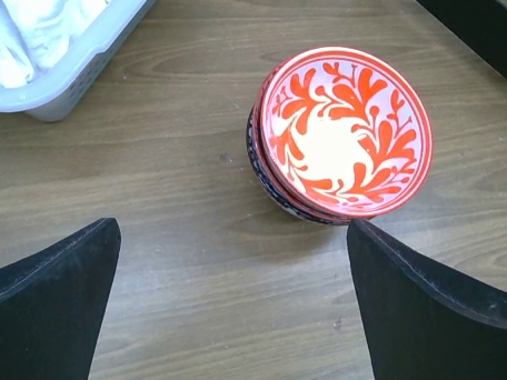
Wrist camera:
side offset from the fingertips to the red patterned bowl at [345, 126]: 76 mm to the right
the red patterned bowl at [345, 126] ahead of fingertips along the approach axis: 151 mm
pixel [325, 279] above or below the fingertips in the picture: below
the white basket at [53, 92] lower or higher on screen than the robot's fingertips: higher
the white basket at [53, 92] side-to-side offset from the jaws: 101 mm to the left
